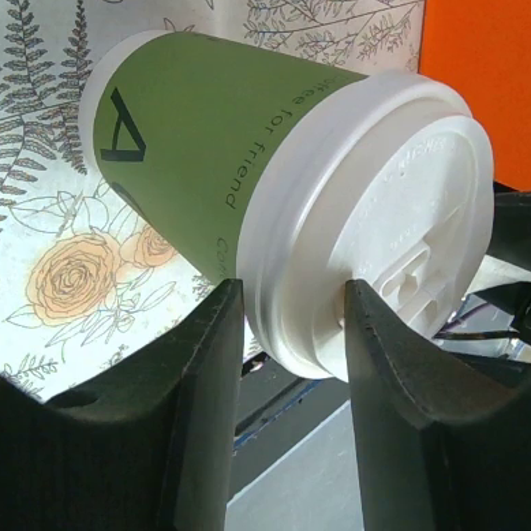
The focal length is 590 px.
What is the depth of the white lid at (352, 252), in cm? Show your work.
Real span ≈ 8.1 cm
Edges: (290, 369), (443, 85)
Span in pixels = √((443 − 290)² + (369 − 85)²) = 323 px
Depth = focal length × real span ÷ span in pixels = 590 × 8.1 ÷ 323 = 14.8 cm
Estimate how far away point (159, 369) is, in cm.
8.6
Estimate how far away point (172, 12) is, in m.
0.21
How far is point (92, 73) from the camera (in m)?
0.20
